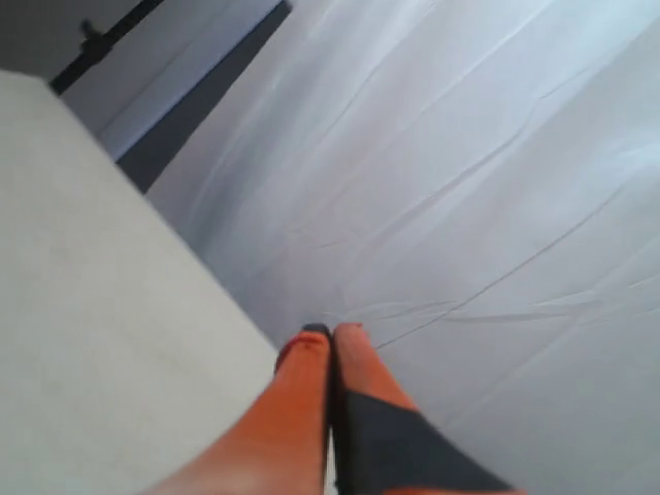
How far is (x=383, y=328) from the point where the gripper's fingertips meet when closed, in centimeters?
77.9

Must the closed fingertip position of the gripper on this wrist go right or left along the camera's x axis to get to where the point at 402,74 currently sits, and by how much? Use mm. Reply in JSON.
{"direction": "right", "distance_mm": 117}

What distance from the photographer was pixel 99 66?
1137mm

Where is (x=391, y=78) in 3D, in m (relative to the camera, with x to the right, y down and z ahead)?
(0.101, -0.233, 0.812)

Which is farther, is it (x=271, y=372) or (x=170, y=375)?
(x=271, y=372)

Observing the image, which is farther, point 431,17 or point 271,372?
point 431,17

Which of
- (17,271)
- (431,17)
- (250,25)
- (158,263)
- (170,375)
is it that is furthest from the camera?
(250,25)

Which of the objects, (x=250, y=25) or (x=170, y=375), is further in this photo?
(x=250, y=25)

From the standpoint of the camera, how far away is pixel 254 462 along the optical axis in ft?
0.212

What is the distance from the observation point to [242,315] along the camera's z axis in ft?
2.337

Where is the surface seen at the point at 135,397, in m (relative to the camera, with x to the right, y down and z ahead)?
(-0.163, 0.146, 0.433)

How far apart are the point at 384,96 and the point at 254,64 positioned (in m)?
0.221

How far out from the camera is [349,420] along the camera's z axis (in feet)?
0.259

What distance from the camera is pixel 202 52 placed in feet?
3.614

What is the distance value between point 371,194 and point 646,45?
18.31 inches

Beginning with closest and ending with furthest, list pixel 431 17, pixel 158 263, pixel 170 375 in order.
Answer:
pixel 170 375 < pixel 158 263 < pixel 431 17

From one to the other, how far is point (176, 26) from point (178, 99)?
152mm

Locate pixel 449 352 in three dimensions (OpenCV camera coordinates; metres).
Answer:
(0.207, 0.218, 0.873)

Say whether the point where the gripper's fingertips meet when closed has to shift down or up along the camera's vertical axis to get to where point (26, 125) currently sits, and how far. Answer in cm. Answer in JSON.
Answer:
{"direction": "up", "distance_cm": 14.6}

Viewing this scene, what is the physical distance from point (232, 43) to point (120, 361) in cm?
81.6

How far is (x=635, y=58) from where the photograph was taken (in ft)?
2.533

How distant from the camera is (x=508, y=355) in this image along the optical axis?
2.829 feet

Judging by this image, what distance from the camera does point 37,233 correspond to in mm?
474

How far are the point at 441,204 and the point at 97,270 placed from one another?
532 mm

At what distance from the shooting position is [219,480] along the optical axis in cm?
6.0

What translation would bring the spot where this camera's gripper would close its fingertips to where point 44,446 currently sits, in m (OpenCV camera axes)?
(-0.188, 0.113, 0.217)

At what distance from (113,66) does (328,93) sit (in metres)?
0.581
